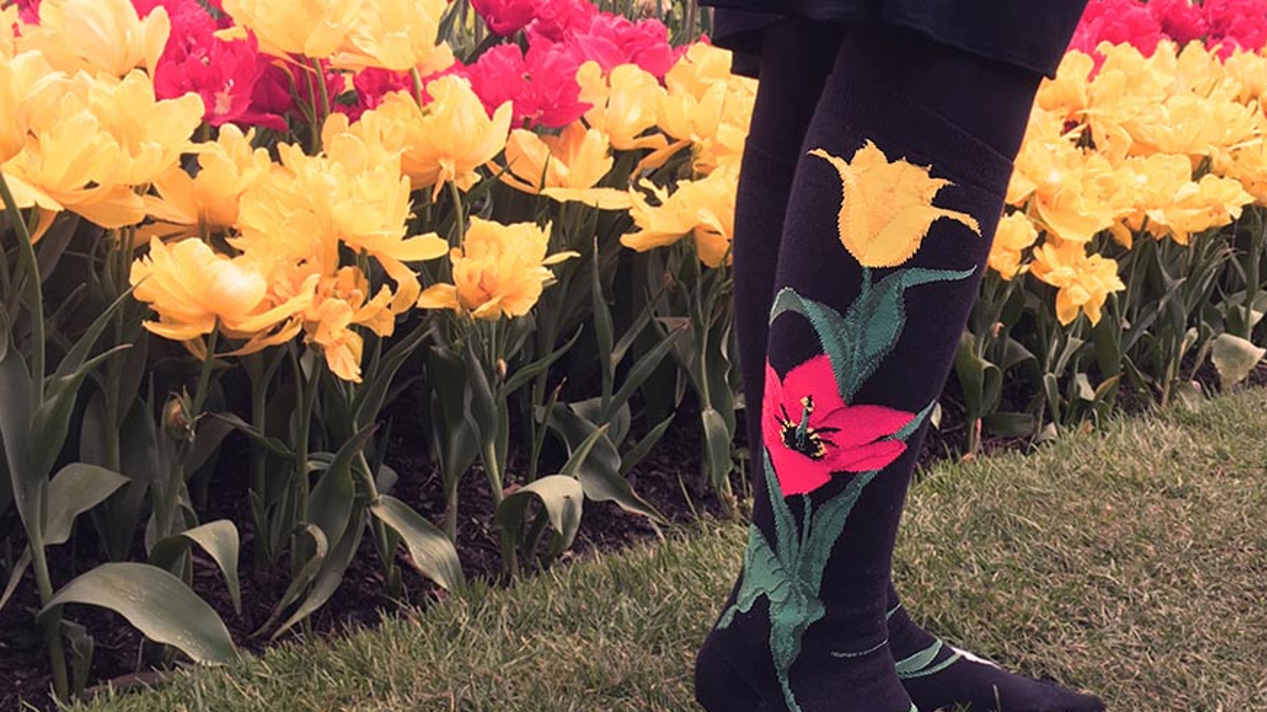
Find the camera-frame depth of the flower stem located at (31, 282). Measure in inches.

48.8in

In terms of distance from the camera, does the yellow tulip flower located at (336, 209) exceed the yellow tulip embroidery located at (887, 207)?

Yes

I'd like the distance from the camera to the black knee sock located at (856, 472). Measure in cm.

113.6cm

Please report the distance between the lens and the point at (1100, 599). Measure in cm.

150.1cm

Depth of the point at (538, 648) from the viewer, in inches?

54.6in

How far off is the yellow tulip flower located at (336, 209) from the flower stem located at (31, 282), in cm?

17.0cm

